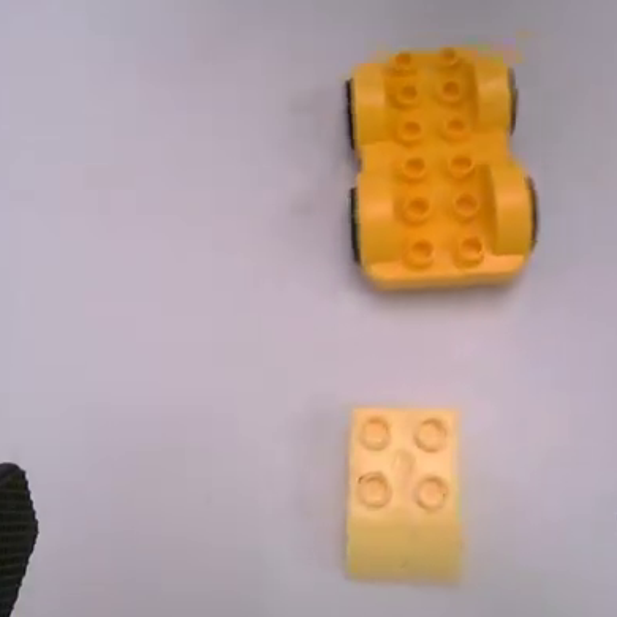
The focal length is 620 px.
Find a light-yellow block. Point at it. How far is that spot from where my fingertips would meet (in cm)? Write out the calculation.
Where the fingertips would meet: at (329, 496), depth ~ 9.5 cm
Light-yellow block: at (404, 494), depth ~ 17.3 cm
Ahead = object depth - fingertip depth = 17.3 - 9.5 = 7.8 cm
Right of the fingertips ~ 2.1 cm
Down from the fingertips ~ 2.8 cm
Distance = sqrt(ahead**2 + right**2 + down**2) = sqrt(7.8**2 + 2.1**2 + 2.8**2) = 8.5 cm
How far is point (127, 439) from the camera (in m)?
0.210
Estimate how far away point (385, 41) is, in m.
0.266
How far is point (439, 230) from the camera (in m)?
0.204
